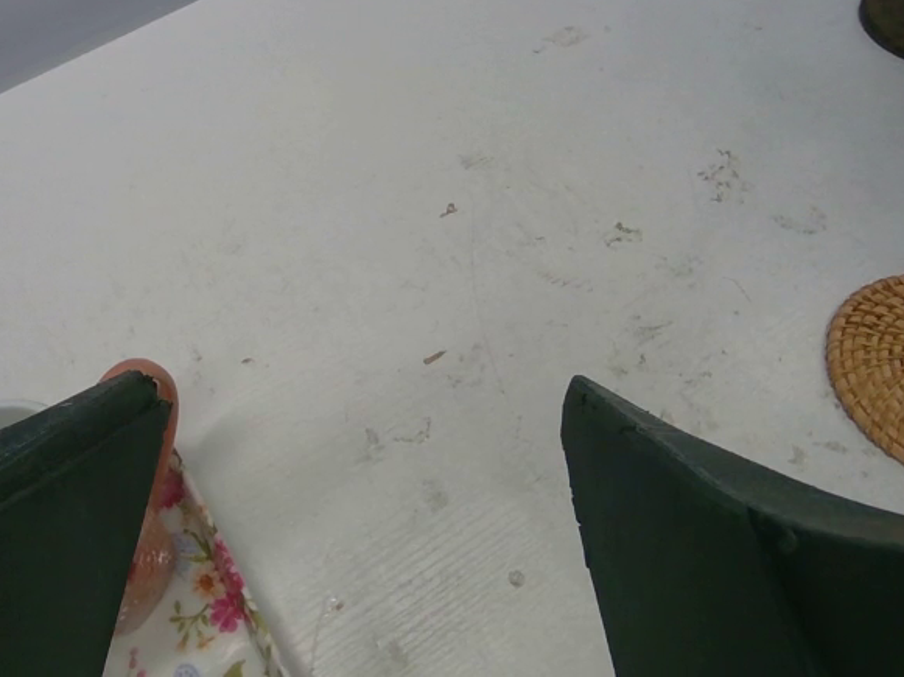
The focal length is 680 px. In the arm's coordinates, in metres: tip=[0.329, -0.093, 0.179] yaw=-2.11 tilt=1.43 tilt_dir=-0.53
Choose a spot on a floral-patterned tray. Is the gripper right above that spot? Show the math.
Floral-patterned tray: at (201, 638)
Spot straight below the gripper: (414, 551)
Offset right in the image ≈ -0.092 m
Offset up in the image ≈ -0.035 m
Image right, in the arm's axes = (cos(yaw), sin(yaw)) = (cos(-2.11), sin(-2.11)) = (-0.513, -0.858)
Image up, in the arm's axes = (-sin(yaw), cos(yaw)) = (0.858, -0.513)
Move = offset right · image right + offset up · image up = -0.092 · (-0.513, -0.858) + (-0.035) · (0.858, -0.513) = (0.017, 0.097) m
Target = tip + move = (0.329, -0.093) + (0.017, 0.097) = (0.346, 0.004) m
Distance to move = √(0.017² + 0.097²) = 0.098 m
Lined up (within 0.02 m)? 0.098 ≥ 0.02, so no
